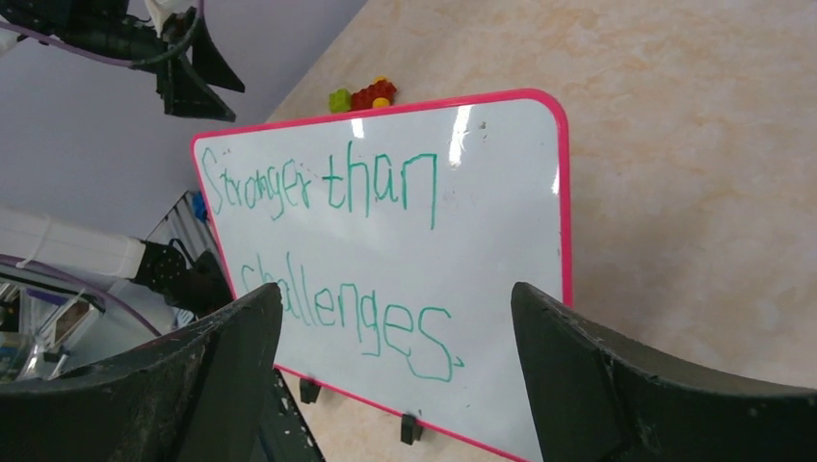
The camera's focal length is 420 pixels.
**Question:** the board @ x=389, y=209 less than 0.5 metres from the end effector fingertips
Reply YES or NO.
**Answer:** YES.

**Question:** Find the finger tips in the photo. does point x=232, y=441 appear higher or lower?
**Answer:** Lower.

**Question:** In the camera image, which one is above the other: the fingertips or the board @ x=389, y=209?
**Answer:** The board @ x=389, y=209.

